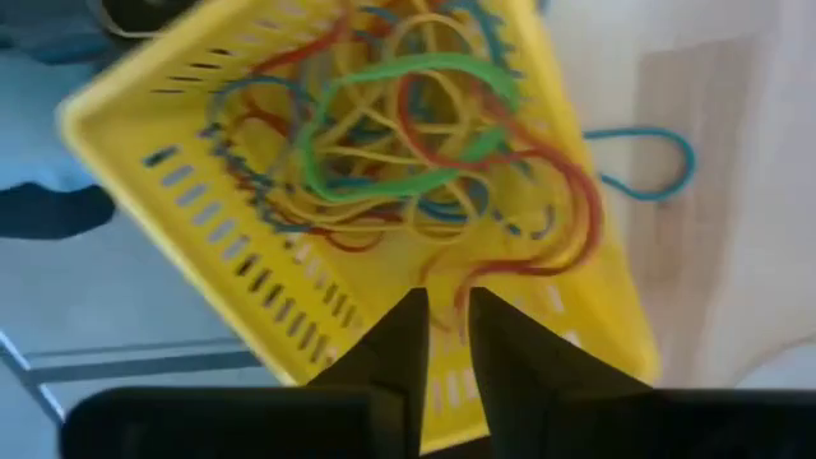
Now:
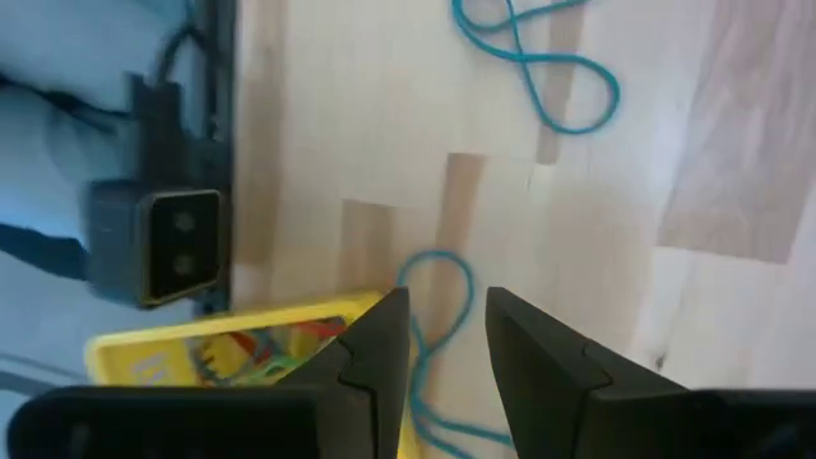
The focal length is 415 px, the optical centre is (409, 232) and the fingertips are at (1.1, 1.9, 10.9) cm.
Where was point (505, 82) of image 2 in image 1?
out of view
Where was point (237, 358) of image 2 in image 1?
[268, 145]
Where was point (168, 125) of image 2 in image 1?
out of view
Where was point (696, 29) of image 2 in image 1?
out of view
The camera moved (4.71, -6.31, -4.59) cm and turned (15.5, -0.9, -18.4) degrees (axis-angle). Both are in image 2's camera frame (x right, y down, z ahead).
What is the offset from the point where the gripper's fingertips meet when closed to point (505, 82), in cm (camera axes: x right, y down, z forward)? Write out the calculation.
Same point in image 1: out of view, so can't triangulate
Estimated depth: about 16.3 cm
Right of the camera = (x - centre x) * depth / focal length = (505 - 409) * 16.3 / 415 = 3.8 cm
Down from the camera = (y - centre y) * depth / focal length = (82 - 232) * 16.3 / 415 = -5.9 cm
Offset = (right, down, depth) - fingertips = (3.8, -5.9, 16.3) - (1.1, 1.9, 10.9) = (2.7, -7.8, 5.4) cm
Between the fingers? no
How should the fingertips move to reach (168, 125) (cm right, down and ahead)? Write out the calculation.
Same point in image 1: out of view, so can't triangulate
Estimated depth: about 16.5 cm
Right of the camera = (x - centre x) * depth / focal length = (168 - 409) * 16.5 / 415 = -9.6 cm
Down from the camera = (y - centre y) * depth / focal length = (125 - 232) * 16.5 / 415 = -4.3 cm
Offset = (right, down, depth) - fingertips = (-9.6, -4.3, 16.5) - (1.1, 1.9, 10.9) = (-10.7, -6.2, 5.6) cm
Between the fingers? no
